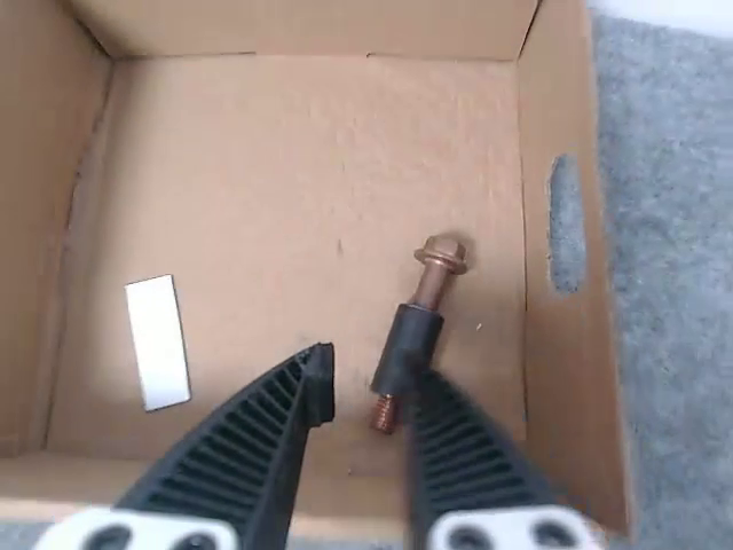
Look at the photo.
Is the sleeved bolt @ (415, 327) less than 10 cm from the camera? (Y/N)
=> N
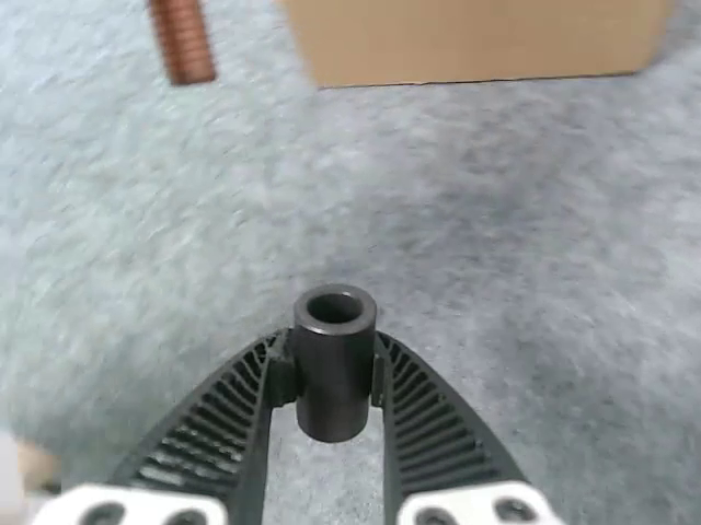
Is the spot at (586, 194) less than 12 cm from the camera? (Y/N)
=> N
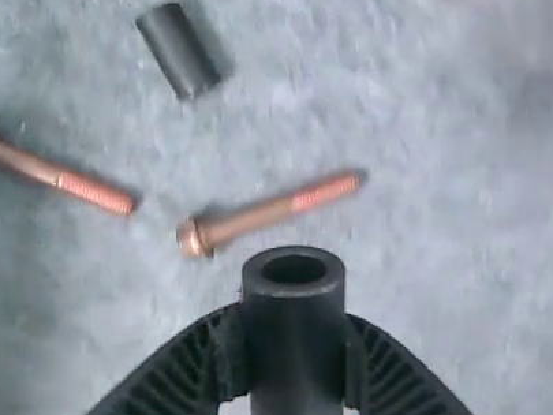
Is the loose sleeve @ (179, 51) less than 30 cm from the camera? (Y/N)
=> Y
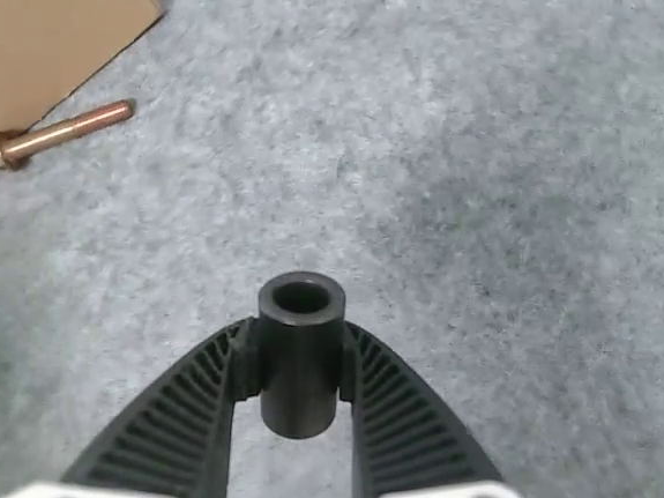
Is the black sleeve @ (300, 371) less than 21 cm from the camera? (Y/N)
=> Y
